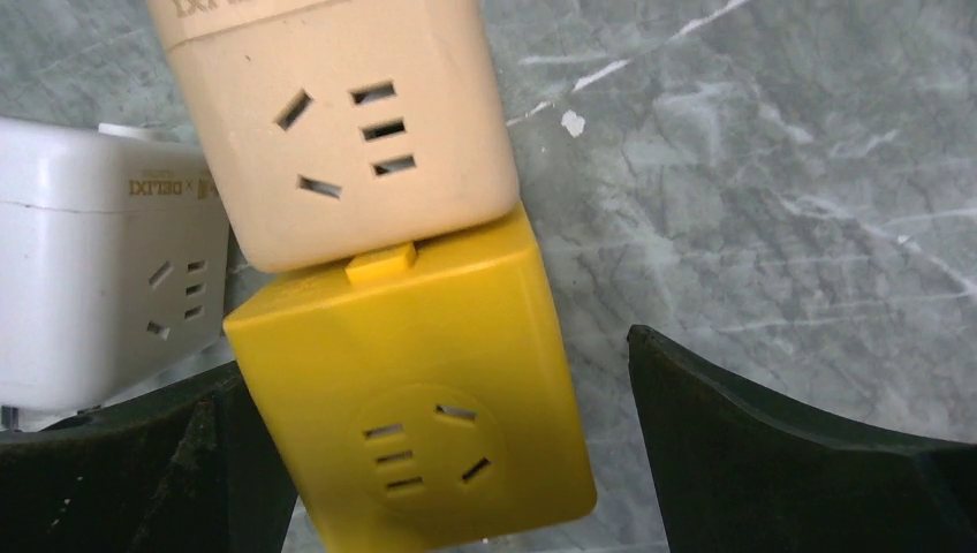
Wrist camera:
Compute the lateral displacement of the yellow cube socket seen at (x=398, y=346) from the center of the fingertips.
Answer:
Left 0.012 m
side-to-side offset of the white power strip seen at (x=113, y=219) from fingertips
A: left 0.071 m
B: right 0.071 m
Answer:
A
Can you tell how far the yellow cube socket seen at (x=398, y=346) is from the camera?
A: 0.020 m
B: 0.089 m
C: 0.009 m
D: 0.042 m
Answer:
B
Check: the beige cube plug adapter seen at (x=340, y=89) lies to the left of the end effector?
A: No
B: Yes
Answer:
B
